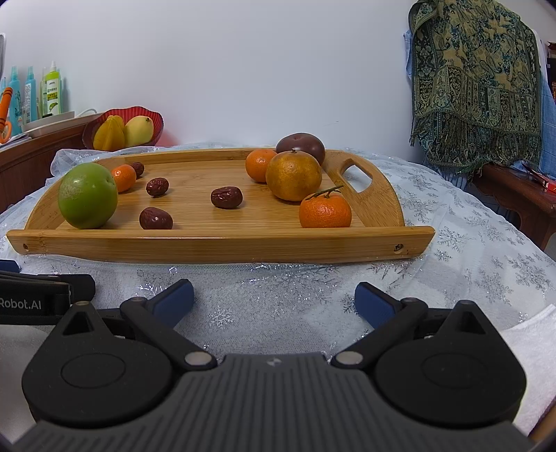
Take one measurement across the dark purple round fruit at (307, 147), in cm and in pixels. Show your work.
Physical span ≈ 5.7 cm
Opposite edges: (281, 139), (324, 152)
Span in pixels = sqrt((324 - 281)^2 + (152 - 139)^2) = 45 px
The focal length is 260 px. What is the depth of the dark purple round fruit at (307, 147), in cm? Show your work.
Distance = focal length * physical span / span in pixels = 260 * 5.7 / 45 = 32.9 cm
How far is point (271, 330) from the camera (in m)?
0.13
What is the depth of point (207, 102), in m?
0.64
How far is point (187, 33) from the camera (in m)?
0.54
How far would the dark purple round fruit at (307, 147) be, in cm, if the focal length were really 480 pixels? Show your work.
Distance = focal length * physical span / span in pixels = 480 * 5.7 / 45 = 60.8 cm
